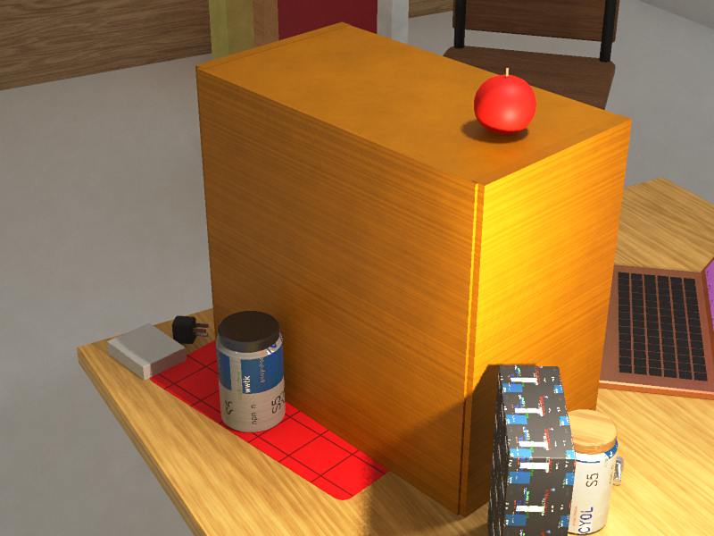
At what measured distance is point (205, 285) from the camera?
2.92 m

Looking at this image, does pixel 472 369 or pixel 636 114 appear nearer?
pixel 472 369

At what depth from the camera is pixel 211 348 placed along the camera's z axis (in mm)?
1584

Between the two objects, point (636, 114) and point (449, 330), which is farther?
point (636, 114)

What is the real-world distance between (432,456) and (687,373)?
41.5 cm

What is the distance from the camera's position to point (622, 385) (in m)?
1.50

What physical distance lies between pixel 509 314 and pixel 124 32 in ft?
10.78

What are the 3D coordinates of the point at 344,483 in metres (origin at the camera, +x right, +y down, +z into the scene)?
(-0.015, 0.248, 1.342)

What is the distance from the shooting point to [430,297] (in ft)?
3.93

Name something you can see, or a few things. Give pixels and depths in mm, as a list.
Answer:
- laptop (660, 332): 1598 mm
- box (146, 351): 1540 mm

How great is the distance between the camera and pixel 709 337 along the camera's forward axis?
62.48 inches

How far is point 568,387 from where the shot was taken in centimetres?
134.9

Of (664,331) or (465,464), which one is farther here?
(664,331)

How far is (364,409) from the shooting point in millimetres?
1356

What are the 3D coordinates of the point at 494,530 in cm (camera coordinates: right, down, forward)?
(14.1, 26.7, 119.0)

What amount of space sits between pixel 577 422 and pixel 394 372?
20.6 cm

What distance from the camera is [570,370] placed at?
1338mm

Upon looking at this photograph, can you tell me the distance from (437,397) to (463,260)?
0.591 ft
